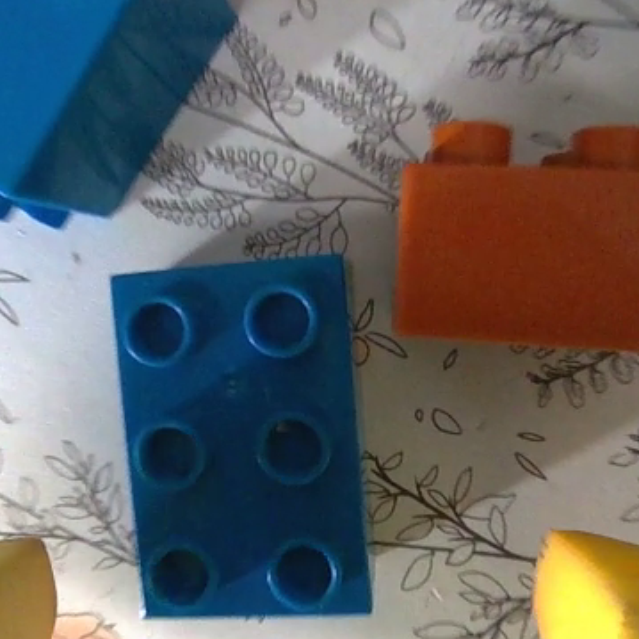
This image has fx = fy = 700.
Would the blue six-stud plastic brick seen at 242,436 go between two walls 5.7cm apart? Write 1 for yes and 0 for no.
1
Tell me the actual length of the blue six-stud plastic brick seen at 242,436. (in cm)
4.6cm
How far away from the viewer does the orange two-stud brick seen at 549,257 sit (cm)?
7.4cm
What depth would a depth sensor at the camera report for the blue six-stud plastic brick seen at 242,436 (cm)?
9.0cm
